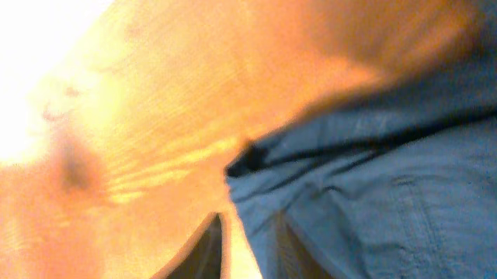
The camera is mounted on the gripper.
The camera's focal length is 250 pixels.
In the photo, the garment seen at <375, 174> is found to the right of the gripper.
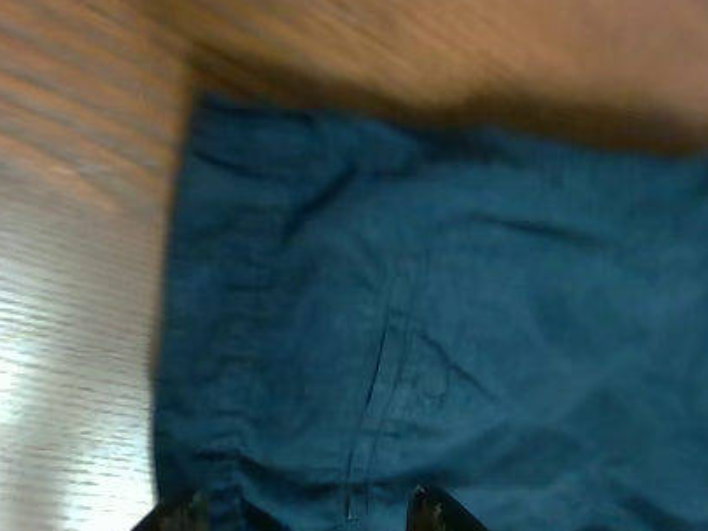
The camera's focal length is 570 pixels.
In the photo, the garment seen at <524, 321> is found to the right of the gripper.
